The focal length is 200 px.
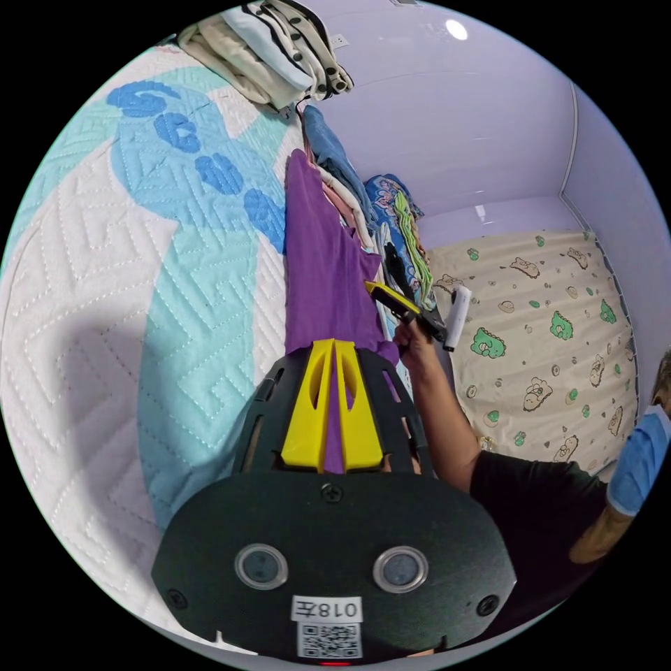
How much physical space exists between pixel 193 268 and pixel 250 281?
2.10 inches

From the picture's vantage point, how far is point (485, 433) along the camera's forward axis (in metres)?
1.115

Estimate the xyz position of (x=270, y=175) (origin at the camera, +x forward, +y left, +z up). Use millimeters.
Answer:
(210, 95, 234)

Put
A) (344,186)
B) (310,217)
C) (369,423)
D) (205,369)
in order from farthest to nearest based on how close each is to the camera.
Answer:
(344,186), (310,217), (205,369), (369,423)

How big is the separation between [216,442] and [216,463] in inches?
0.49

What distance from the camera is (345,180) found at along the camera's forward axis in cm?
39.9

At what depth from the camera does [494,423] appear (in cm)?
109.9

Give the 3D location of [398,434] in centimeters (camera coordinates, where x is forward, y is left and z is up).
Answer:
(6.9, -2.4, -3.6)

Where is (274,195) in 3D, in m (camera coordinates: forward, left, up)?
(0.211, 0.083, 0.193)

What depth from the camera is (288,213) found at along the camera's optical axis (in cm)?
22.3

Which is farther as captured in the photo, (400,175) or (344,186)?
(400,175)

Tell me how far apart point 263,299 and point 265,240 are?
0.233 ft

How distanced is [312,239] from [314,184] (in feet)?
0.498

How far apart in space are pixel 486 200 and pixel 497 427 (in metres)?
2.110

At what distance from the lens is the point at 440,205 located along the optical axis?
5.089 ft

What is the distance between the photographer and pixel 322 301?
0.798 ft

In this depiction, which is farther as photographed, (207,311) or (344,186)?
(344,186)

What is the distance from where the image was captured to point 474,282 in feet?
4.453

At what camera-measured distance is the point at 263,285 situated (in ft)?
0.552

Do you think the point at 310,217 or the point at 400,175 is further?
the point at 400,175

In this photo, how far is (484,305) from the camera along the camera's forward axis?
1.280 metres

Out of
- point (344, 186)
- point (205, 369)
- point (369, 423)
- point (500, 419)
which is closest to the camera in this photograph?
point (369, 423)

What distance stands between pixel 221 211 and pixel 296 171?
20.5 centimetres
